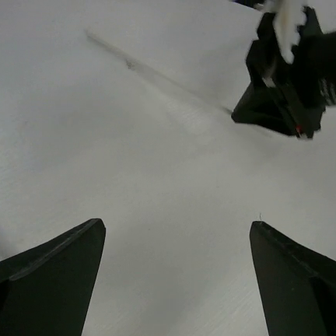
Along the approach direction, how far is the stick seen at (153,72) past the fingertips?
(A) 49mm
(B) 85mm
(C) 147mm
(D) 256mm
D
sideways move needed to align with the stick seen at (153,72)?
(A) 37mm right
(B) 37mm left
B
